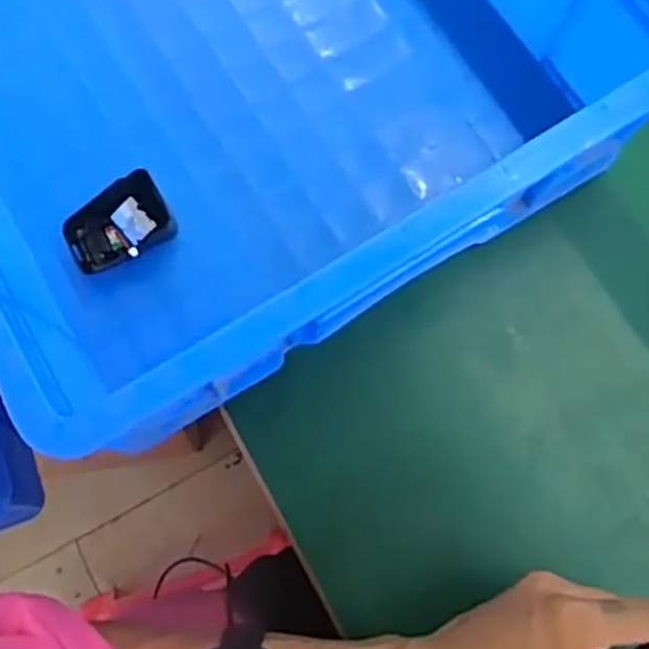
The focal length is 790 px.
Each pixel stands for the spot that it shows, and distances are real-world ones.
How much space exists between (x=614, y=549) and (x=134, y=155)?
1.275 ft

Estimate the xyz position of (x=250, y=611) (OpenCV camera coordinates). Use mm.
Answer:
(-57, 218, 604)

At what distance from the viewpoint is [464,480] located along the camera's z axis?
50.1 centimetres

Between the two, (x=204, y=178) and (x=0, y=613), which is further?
(x=204, y=178)

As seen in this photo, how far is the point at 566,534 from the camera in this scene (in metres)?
0.489

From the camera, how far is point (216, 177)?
0.518m

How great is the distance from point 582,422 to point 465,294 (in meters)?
0.107

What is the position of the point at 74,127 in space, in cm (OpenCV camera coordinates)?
(-17.0, -13.4, 52.1)

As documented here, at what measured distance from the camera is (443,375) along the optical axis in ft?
1.704

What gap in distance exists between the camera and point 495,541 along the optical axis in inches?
19.30

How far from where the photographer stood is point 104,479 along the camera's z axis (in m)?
1.168

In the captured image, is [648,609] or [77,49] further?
[77,49]

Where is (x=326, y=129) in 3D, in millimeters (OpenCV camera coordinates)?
(1, -130, 522)

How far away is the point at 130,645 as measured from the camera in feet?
1.316

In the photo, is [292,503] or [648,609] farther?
[292,503]

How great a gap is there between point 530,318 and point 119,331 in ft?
0.867

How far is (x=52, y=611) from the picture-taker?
0.401 m

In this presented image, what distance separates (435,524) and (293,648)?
0.128 meters

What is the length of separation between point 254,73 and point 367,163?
10.1 centimetres

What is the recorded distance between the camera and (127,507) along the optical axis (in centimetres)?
117.7

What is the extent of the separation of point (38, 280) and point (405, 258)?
0.248 metres
